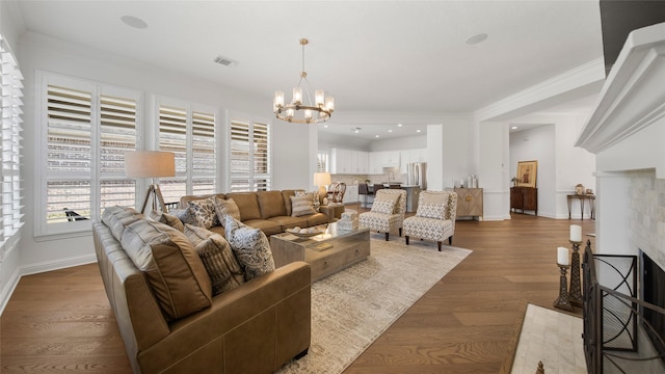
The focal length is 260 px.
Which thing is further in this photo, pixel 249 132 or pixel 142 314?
pixel 249 132

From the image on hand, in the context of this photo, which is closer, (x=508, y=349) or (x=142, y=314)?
(x=142, y=314)

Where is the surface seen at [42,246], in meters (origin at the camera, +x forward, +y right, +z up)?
(3.16, -3.50, -0.72)

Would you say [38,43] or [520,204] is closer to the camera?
[38,43]

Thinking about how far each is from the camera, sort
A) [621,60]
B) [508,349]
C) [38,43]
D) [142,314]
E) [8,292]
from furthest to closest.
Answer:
[38,43] > [8,292] > [508,349] > [142,314] > [621,60]

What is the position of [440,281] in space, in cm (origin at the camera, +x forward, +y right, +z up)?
(284, 116, -102)

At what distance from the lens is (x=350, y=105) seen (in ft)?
19.8

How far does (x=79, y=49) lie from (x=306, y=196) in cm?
362

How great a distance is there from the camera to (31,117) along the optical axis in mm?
3076

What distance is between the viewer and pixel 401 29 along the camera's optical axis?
2914mm

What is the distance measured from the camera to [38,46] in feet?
10.2

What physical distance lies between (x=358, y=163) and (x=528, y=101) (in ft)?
21.3

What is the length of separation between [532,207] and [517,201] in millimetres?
413

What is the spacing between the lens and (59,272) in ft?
10.3

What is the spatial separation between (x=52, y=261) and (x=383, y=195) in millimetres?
4679

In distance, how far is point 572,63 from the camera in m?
3.80

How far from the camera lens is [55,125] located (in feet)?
10.5

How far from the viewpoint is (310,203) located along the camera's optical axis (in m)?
4.62

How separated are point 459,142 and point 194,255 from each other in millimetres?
6880

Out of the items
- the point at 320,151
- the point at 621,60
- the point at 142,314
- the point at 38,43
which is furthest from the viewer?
the point at 320,151

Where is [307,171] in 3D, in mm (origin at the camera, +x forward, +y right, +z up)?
(6219, -603, 357)

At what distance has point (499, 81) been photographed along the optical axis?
178 inches

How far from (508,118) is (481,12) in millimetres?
4379
